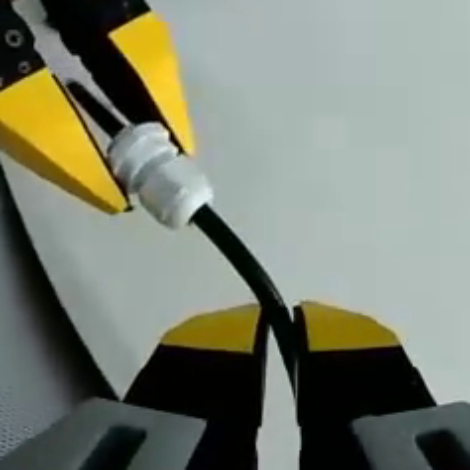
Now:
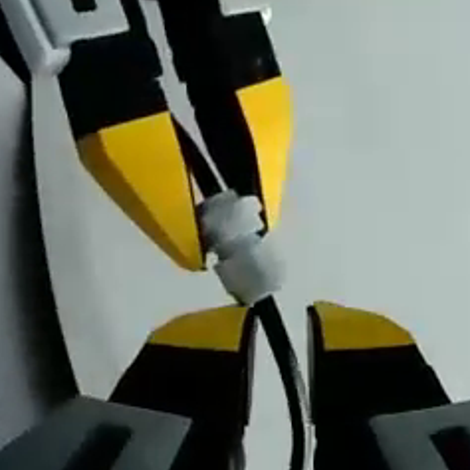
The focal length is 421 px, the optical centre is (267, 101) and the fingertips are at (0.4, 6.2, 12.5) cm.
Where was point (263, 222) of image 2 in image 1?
[175, 146]
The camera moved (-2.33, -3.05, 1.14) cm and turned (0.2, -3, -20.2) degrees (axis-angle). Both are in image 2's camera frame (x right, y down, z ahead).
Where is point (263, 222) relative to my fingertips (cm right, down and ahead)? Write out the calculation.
In image 1: (175, 146)
Lens distortion: small
Corrected for the turn = (175, 146) rotated by (-0.2, 3, 20.2) degrees = (187, 117)
Parallax in y = 117 - 222 = -105 px
Pixels from centre = 117 - 101 = 16 px
Depth = (focal length * move down - pixels from centre * move ahead) / parallax = (421 * (-3.05) - 16 * 1.14) / (-105) = (-1284.05 - 18.24) / (-105) = -1302.29 / (-105) = 12.4 cm
Right of the camera = (x - centre x) * depth / focal length = (263 - 267) * 12.4 / 421 = -0.1 cm
Down from the camera = (y - centre y) * depth / focal length = (222 - 101) * 12.4 / 421 = 3.6 cm
From the fingertips = (right, down, depth) - fingertips = (-0.1, 3.6, 12.4) - (0.4, 6.2, 12.5) = (-0.5, -2.6, -0.1) cm
If I closed now, would that point be between the fingertips? no
